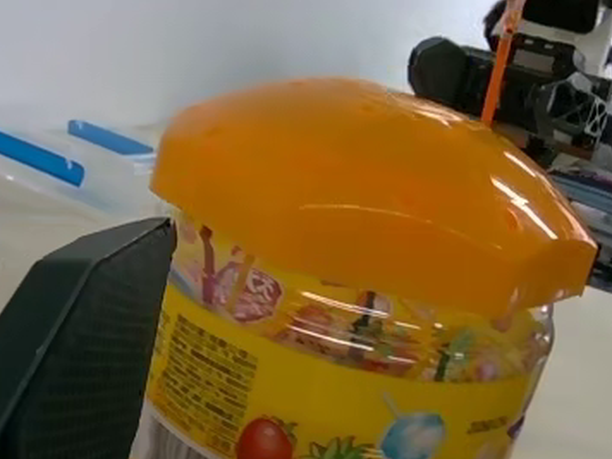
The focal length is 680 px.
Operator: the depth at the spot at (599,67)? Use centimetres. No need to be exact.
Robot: 31 centimetres
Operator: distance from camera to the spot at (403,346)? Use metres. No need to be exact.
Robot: 0.14 metres
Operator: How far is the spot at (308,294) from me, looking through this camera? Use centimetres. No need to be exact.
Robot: 14 centimetres
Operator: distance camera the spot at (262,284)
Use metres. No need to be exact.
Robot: 0.14 metres
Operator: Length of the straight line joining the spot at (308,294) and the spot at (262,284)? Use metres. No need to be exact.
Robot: 0.01 metres
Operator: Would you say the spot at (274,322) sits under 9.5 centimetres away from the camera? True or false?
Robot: false
